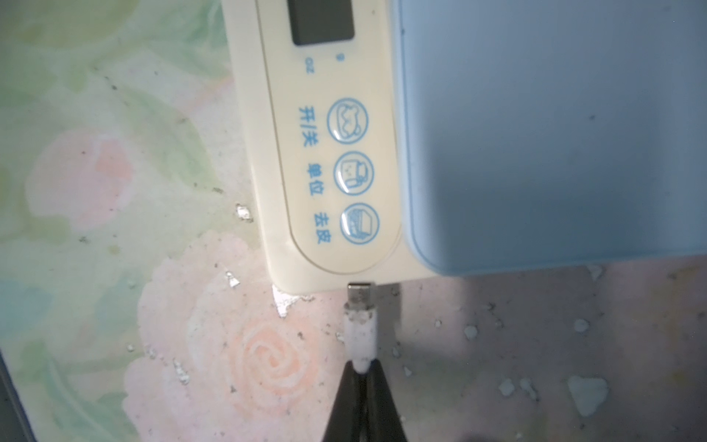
Kindly provide the distance between the spot at [514, 399] and the spot at [334, 146]. (Unit: cm)
My estimate is 12.8 cm.
Camera distance of the spot at [514, 399] in cm?
The depth is 11.2 cm.
Measure the spot at [626, 110] to the spot at [270, 190], straight line. (Unit: cm)
11.0 cm or so.
The spot at [334, 146] is how far from the camera in cm?
That's 8.4 cm.
Check whether the distance from the camera to the spot at [270, 190] exceeds 4 cm. Yes or no?
Yes.
I want to know how far the spot at [626, 110] is from the camera. (Unit: cm)
It's about 7.1 cm away.
Nearer to camera: the spot at [350, 139], or the spot at [246, 379]?
It's the spot at [350, 139].
